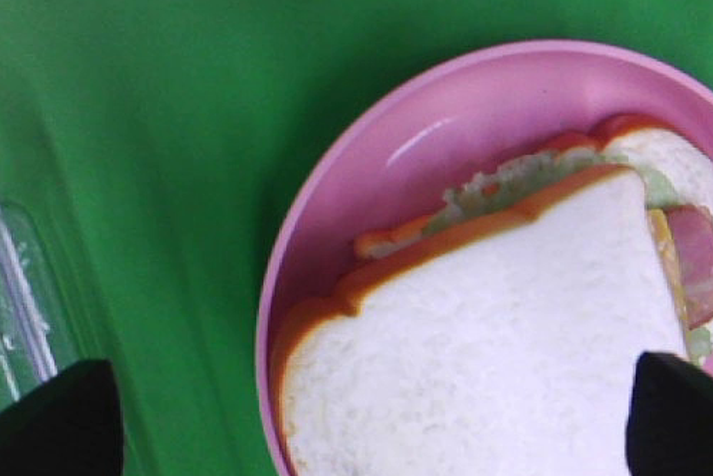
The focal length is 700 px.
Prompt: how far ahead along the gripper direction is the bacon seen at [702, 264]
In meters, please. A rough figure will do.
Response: 0.13

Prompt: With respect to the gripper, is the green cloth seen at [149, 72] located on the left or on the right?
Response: left

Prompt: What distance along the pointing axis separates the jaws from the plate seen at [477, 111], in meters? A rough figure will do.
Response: 0.15

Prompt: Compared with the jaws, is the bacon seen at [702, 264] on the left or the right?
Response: right

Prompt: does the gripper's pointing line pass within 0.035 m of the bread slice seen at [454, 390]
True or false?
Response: false

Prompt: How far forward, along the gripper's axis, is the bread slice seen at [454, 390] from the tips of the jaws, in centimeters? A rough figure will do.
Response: 9

